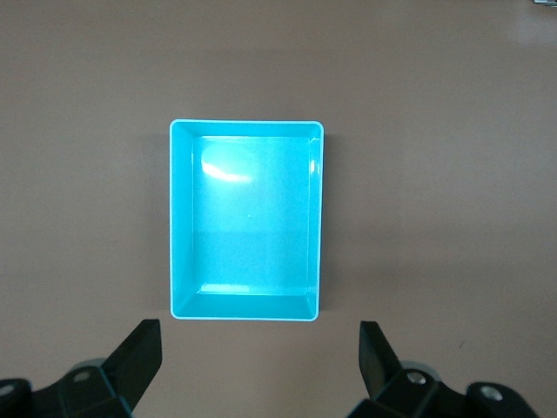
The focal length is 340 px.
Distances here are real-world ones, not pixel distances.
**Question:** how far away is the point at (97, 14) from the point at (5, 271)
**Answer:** Around 511 mm.

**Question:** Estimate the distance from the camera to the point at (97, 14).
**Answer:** Around 608 mm.

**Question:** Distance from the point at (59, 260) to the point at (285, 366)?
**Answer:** Around 481 mm.

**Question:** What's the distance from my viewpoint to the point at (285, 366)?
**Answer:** Around 658 mm.

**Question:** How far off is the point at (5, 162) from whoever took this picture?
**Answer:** Around 625 mm.

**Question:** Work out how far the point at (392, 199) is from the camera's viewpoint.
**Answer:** Around 637 mm.

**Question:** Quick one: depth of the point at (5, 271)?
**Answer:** Around 639 mm.

